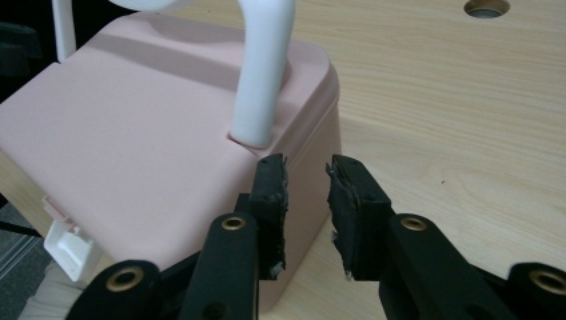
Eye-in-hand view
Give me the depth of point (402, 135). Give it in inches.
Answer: 11.6 in.
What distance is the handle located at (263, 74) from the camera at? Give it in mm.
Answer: 123 mm.
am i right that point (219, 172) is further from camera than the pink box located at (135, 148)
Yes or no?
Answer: No.
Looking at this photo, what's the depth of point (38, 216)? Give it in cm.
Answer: 34.7 cm.
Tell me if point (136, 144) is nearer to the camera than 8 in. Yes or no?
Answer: Yes.
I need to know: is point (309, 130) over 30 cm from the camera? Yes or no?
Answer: No.
